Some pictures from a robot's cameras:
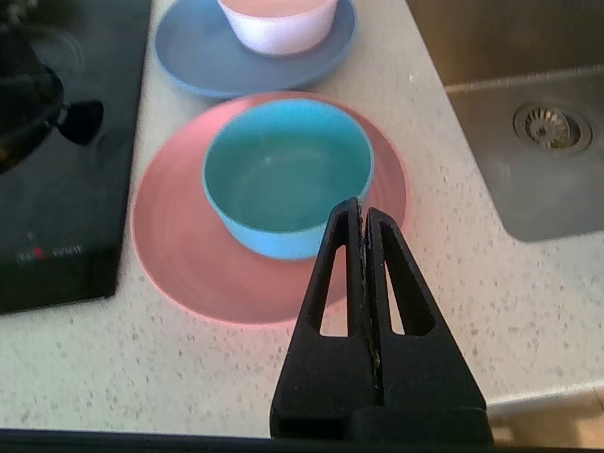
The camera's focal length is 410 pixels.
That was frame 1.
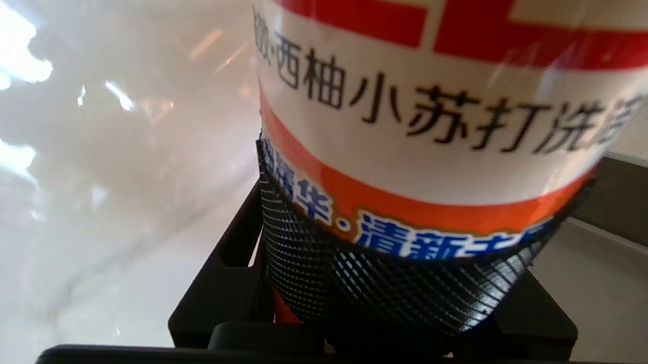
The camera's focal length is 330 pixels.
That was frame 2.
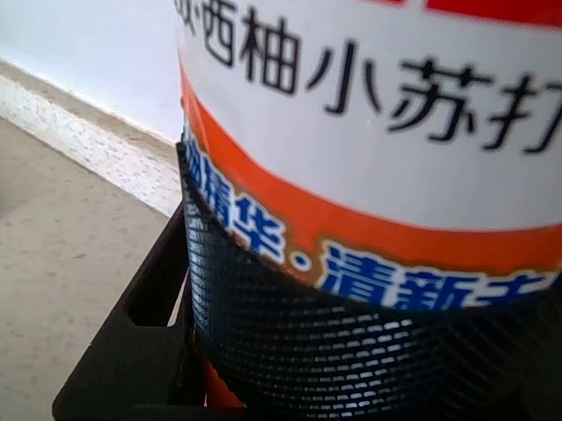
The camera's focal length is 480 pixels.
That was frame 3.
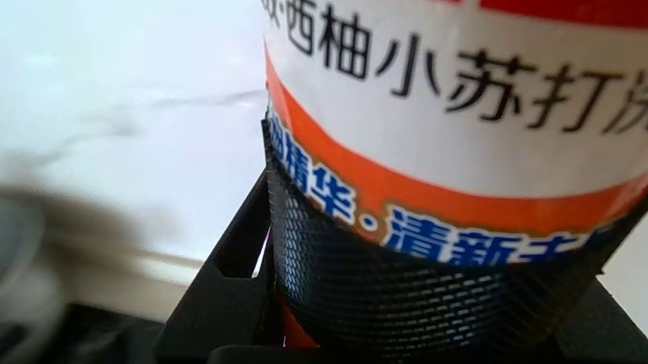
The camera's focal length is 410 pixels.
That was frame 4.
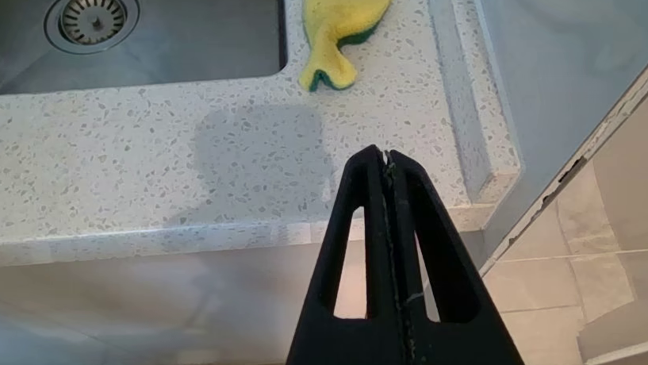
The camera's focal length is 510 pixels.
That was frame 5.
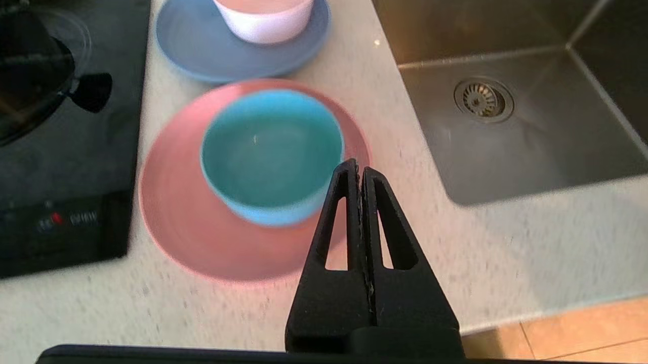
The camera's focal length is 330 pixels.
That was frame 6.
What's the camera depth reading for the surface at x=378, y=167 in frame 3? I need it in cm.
Around 4.6 cm.
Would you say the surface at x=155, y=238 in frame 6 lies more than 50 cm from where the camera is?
No.
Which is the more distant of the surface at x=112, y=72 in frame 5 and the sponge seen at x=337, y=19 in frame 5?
The surface at x=112, y=72 in frame 5.
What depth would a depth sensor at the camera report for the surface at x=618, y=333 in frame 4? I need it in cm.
Around 7.1 cm.
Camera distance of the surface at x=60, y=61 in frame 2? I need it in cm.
Around 32.8 cm.
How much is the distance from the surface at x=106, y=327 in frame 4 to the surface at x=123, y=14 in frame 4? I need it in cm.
Around 37.7 cm.
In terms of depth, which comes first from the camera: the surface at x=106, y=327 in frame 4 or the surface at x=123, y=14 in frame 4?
The surface at x=123, y=14 in frame 4.
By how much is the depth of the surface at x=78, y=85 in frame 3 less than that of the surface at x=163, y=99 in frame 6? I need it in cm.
6.5 cm.
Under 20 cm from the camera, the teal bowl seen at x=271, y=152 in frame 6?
No.
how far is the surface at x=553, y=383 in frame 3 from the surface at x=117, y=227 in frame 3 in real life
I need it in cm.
Around 23.4 cm.
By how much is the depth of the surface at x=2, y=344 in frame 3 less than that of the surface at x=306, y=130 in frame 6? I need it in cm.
7.6 cm.
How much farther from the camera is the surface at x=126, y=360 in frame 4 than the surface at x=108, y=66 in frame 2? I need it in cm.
11.3 cm.
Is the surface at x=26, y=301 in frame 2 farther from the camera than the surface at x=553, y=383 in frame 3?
Yes.
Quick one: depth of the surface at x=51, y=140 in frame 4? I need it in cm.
Around 41.8 cm.
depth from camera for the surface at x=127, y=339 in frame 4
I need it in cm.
Around 48.3 cm.
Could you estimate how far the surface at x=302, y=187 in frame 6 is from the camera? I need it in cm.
Around 28.5 cm.
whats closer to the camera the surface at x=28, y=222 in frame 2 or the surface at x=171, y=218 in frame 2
The surface at x=28, y=222 in frame 2.
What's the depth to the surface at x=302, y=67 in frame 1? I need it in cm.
Around 37.7 cm.
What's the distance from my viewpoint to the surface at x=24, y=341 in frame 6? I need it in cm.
Around 24.7 cm.
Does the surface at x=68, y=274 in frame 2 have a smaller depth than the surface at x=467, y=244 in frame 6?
No.
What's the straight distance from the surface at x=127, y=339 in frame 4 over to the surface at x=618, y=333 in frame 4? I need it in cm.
Around 52.1 cm.
